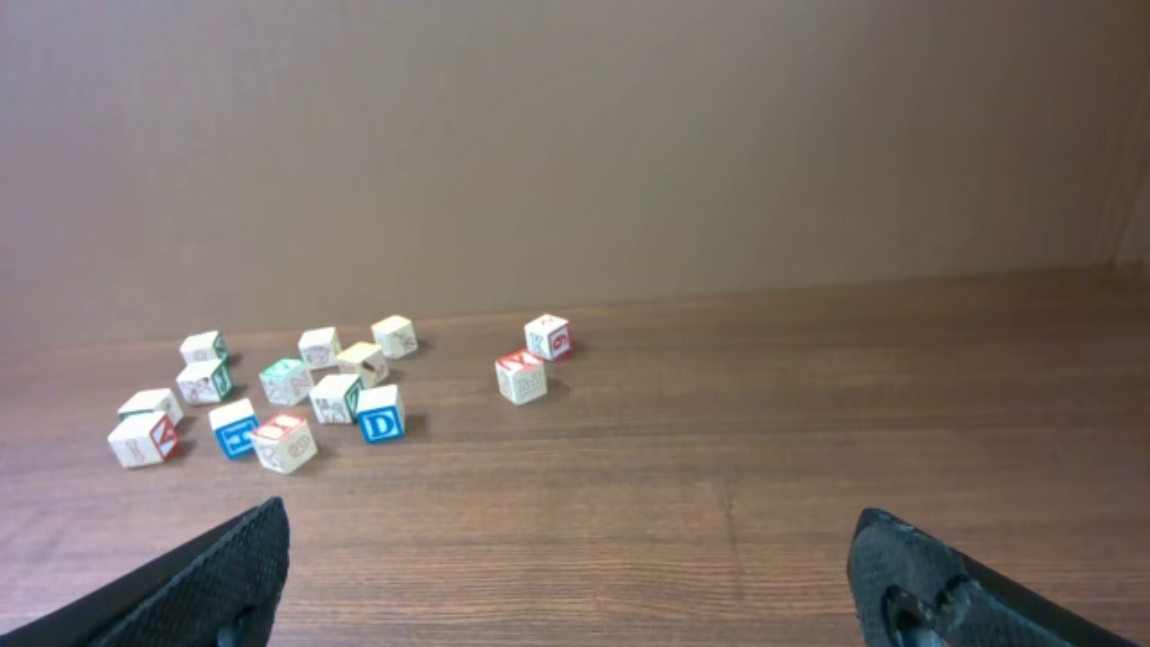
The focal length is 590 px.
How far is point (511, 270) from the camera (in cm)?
62.4
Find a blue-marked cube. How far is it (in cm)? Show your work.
Location: (381, 405)
Endpoints: (376, 389), (386, 438)
Size in the image = sqrt((386 - 376)^2 + (438 - 389)^2) = 50 px
Physical size: about 3.8 cm
Depth = focal length * physical size / size in the image = 590 * 3.8 / 50 = 44.8 cm
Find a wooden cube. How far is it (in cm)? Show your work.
Location: (141, 439)
Endpoints: (138, 416), (147, 463)
Size in the image = sqrt((147 - 138)^2 + (463 - 416)^2) = 48 px
Physical size: about 3.8 cm
Depth = focal length * physical size / size in the image = 590 * 3.8 / 48 = 46.7 cm
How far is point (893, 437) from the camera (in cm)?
38.4
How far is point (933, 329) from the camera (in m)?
0.506
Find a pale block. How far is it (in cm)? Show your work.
Location: (521, 371)
Endpoints: (516, 353), (527, 402)
Size in the image = sqrt((527 - 516)^2 + (402 - 353)^2) = 50 px
Physical size: about 4.1 cm
Depth = focal length * physical size / size in the image = 590 * 4.1 / 50 = 48.4 cm
